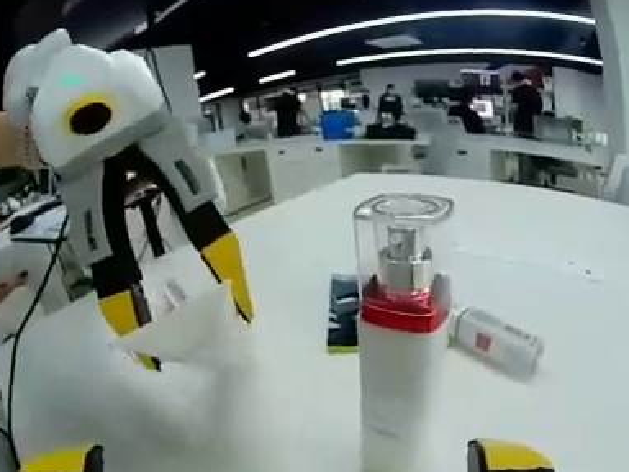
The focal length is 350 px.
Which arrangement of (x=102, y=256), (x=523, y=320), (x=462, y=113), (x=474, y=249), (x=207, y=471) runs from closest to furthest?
(x=102, y=256) < (x=207, y=471) < (x=523, y=320) < (x=474, y=249) < (x=462, y=113)

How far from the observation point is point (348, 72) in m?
5.027

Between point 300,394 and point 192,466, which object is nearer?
point 192,466

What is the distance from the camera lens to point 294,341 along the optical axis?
335 mm

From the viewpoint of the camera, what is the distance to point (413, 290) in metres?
0.138

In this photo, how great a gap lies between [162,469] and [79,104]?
0.244 meters

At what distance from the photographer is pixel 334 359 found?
0.301 m

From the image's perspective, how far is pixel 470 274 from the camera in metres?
0.429

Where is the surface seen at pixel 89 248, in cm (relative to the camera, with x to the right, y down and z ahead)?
(-12.9, 0.2, 17.1)

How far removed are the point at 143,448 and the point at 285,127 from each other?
4.206 m

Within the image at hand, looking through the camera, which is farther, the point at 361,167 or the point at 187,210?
the point at 361,167

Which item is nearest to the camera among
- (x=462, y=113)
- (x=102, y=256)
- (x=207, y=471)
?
(x=102, y=256)

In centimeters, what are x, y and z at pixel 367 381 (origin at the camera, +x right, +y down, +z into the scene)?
(2.7, 6.9, 15.7)

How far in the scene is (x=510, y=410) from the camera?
0.212 meters

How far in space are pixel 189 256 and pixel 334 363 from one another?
0.418m

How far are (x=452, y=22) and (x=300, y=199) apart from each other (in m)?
4.832

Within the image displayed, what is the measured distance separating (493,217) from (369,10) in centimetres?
465.6

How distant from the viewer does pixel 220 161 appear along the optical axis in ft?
12.067

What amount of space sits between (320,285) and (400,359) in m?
0.306

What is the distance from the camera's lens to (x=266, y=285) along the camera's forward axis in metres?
0.462

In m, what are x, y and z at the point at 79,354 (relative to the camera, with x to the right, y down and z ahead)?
(-0.292, 0.138, 0.341)

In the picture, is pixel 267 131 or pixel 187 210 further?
pixel 267 131

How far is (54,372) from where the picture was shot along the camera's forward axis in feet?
1.004
